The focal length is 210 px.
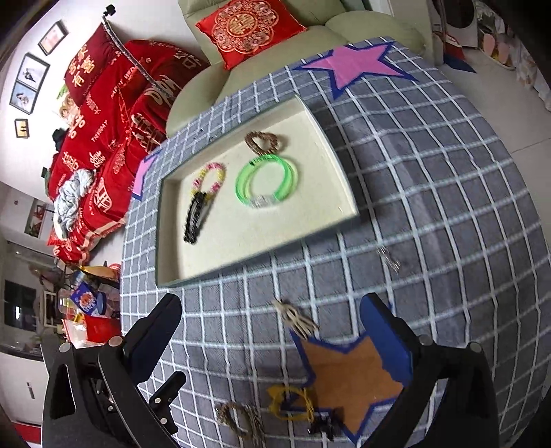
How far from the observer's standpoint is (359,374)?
0.16 m

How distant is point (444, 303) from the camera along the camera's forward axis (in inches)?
5.56

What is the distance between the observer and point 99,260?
190.1 cm

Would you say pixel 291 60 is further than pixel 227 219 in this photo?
Yes

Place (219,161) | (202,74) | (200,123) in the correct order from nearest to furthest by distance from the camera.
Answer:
(219,161)
(200,123)
(202,74)

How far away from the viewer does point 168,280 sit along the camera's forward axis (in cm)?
30.1

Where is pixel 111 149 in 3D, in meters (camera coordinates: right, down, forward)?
(-1.324, -0.718, 1.286)

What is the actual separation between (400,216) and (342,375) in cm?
17.0

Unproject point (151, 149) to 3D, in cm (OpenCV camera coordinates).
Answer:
(-59.3, -43.1, 87.6)

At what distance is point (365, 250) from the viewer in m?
0.20

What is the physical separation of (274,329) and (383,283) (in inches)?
4.86

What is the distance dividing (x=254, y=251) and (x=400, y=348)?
0.21 meters

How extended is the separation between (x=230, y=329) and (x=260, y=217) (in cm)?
14.5

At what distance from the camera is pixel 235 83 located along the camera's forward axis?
62.8 centimetres

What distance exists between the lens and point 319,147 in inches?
9.89

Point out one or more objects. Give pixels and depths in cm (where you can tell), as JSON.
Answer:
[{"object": "orange star", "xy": [348, 376], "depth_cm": 16.5}, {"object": "brown coil", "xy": [263, 142], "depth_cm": 29.8}, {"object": "black bracelet", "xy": [196, 221]}, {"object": "green bangle", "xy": [267, 184]}]

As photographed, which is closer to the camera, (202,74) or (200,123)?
(200,123)

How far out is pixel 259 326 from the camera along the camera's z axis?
22.5 cm
